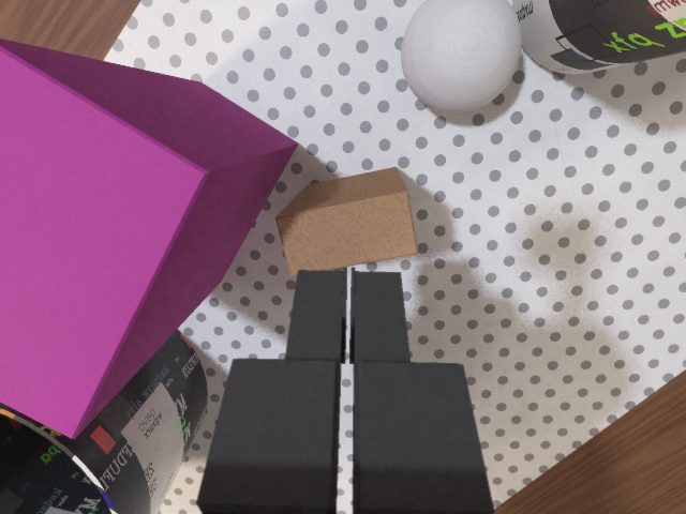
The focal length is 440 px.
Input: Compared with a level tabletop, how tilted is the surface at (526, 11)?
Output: 90°
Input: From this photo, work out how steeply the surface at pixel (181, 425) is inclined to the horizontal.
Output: 88°
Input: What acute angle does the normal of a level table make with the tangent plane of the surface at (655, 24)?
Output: 0°
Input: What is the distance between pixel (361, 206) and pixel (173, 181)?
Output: 7.0 centimetres
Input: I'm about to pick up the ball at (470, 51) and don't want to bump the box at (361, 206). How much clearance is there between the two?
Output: 3.3 centimetres
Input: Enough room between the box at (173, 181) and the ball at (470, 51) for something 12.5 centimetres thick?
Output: no
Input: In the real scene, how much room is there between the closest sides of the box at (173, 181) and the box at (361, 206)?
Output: 1.5 centimetres
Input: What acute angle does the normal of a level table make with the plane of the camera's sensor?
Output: 72°
